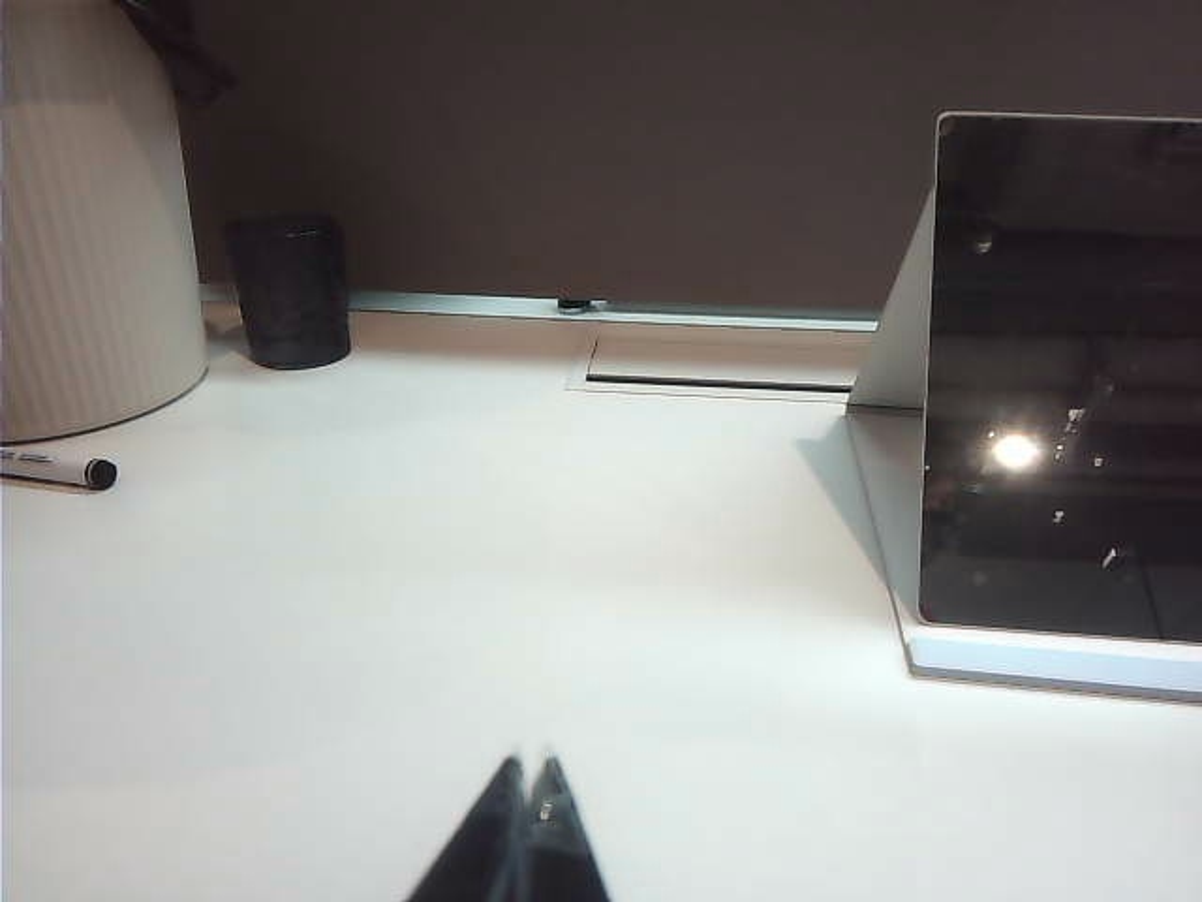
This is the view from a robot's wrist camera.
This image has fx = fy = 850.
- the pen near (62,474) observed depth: 47 cm
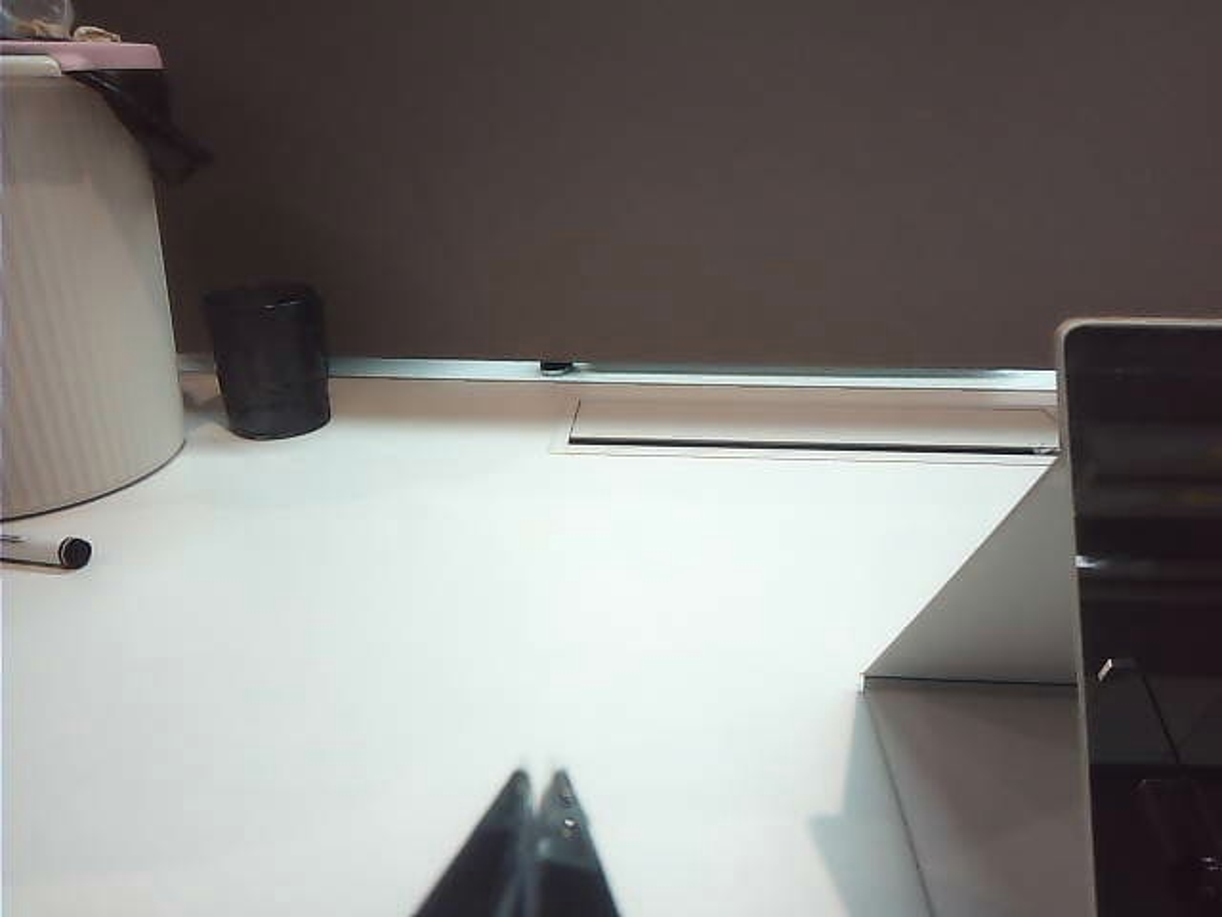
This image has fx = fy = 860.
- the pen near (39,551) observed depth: 47 cm
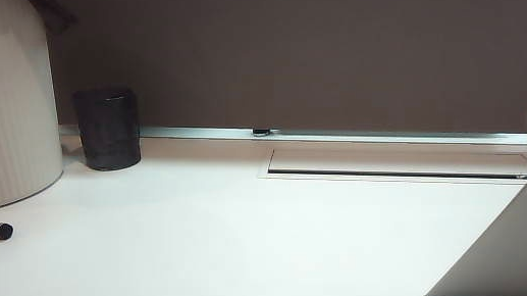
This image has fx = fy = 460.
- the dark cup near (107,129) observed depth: 62 cm
